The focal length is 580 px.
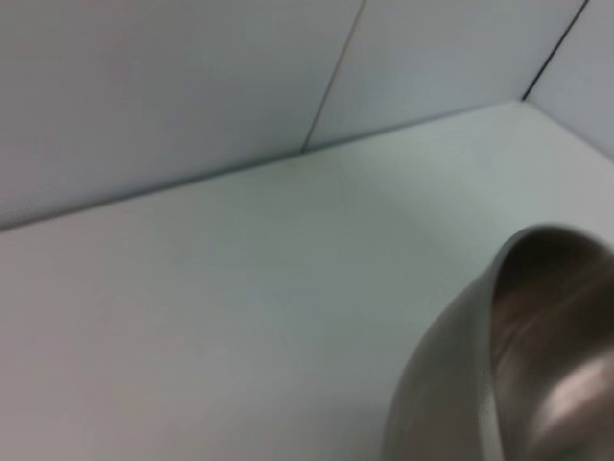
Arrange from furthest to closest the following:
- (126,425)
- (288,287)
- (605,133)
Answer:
(605,133) > (288,287) > (126,425)

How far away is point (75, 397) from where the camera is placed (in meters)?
0.268

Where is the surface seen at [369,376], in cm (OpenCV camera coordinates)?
(4.0, 8.2, 33.4)

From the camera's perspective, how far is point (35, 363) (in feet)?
0.898

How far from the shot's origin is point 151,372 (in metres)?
0.290

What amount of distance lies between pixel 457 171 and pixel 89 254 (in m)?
0.356

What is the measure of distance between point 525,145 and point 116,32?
495 mm

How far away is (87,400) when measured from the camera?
26.9cm

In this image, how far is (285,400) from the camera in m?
0.304

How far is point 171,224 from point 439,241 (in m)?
0.211

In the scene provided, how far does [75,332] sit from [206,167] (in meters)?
0.166

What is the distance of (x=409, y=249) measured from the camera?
0.438m

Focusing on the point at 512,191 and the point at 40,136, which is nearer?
the point at 40,136

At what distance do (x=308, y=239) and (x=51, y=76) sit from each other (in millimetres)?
191

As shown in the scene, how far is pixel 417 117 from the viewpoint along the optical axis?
596 mm

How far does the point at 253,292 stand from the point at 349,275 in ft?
0.244

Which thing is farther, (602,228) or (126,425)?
(602,228)

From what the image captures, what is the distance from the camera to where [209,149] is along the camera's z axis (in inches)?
16.12

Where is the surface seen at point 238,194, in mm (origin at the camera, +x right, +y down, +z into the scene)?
(-44, -27, 416)

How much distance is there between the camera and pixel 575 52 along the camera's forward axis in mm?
708

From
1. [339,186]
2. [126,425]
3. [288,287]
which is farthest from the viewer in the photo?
[339,186]

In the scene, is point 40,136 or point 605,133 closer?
point 40,136

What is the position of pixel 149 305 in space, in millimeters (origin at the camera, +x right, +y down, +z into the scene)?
(-82, 40, 319)
